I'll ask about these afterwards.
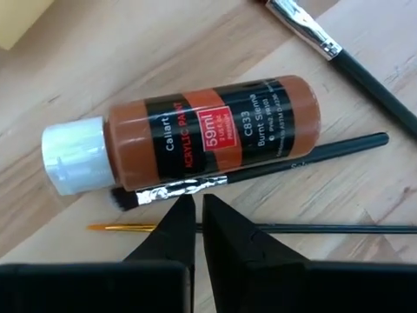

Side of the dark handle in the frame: right.
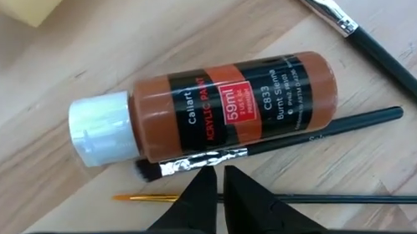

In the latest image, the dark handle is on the right.
